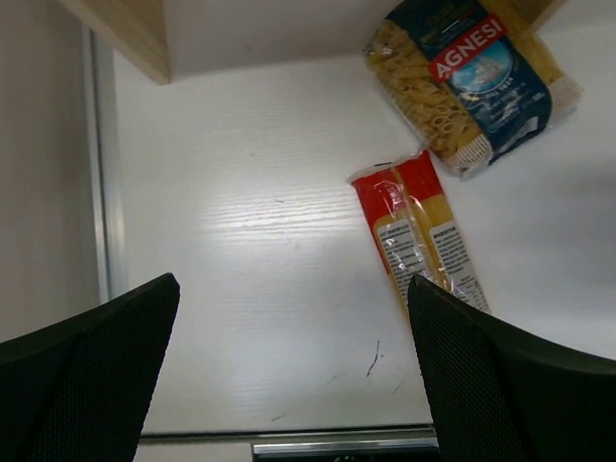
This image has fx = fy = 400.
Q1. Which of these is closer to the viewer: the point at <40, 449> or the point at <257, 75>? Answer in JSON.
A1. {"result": "point at <40, 449>"}

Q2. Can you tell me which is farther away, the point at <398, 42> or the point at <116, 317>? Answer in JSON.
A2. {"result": "point at <398, 42>"}

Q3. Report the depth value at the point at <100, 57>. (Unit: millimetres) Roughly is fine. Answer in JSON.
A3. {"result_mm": 454}

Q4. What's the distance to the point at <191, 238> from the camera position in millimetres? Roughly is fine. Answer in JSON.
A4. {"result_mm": 433}

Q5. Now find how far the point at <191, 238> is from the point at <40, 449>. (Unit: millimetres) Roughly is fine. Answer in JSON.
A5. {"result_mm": 369}

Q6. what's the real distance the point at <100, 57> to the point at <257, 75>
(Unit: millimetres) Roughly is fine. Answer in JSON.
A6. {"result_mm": 190}

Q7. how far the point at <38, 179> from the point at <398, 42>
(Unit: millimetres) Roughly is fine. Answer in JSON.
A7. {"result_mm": 427}

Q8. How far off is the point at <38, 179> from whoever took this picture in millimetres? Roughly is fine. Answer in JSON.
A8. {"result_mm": 458}

